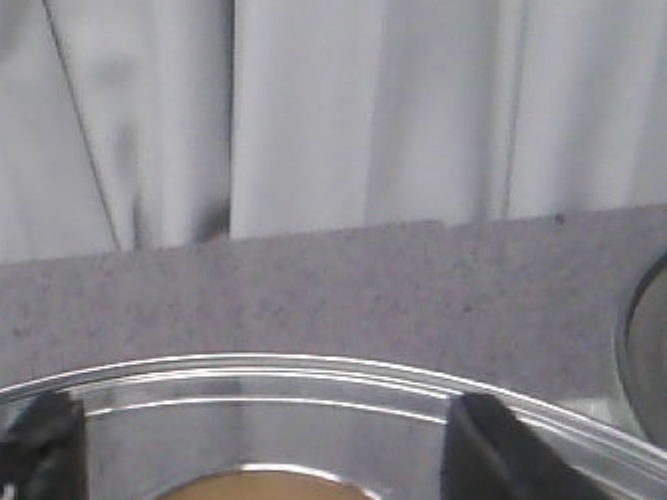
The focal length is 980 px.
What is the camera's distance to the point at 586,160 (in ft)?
2.11

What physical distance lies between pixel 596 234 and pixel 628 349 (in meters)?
0.35

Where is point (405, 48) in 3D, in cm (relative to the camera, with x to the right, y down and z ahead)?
(4.1, -11.7, 57.3)

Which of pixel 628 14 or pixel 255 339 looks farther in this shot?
pixel 628 14

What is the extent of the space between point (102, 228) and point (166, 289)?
0.225 ft

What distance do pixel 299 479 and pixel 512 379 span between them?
1.363 ft

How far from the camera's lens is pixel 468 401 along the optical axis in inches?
4.33

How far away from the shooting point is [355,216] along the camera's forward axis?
0.63m

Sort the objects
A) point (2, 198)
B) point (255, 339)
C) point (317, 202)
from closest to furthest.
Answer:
point (255, 339) → point (2, 198) → point (317, 202)

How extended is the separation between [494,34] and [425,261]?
0.470 feet

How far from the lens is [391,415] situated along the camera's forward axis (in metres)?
0.23

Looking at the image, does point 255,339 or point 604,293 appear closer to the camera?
point 255,339

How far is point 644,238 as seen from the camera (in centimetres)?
63.7

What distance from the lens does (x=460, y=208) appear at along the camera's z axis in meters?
0.65

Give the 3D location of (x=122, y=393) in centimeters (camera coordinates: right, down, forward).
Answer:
(-4.8, 3.3, 22.2)

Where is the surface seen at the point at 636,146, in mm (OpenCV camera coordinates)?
(189, -65, 634)

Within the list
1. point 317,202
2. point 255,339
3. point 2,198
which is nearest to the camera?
point 255,339

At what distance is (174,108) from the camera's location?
56.8cm

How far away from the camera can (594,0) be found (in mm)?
579

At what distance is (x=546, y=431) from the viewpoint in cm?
21.9

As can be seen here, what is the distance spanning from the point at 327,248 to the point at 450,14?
16.0 centimetres

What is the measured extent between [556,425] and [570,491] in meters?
0.13

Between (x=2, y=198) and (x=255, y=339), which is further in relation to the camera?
(x=2, y=198)
